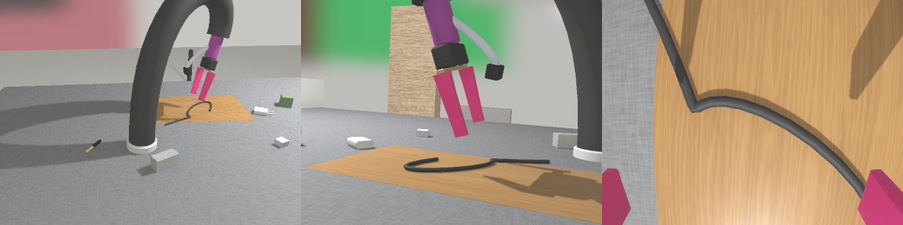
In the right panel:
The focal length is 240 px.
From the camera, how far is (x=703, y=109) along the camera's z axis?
0.145m

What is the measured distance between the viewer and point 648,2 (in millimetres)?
144

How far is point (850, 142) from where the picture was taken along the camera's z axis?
0.141 m

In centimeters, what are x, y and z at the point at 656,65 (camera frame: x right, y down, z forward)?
(-6.6, -3.3, 15.3)

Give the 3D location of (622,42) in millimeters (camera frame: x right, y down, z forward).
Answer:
(-96, -54, 155)

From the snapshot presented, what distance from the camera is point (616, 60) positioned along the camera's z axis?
0.156m

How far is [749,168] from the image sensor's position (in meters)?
0.149

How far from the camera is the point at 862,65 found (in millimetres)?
137

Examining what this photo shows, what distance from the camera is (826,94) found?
0.141 meters

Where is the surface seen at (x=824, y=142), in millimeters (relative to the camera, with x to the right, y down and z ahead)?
(45, 18, 143)

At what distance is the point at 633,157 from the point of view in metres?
0.159

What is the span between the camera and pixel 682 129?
0.501 ft
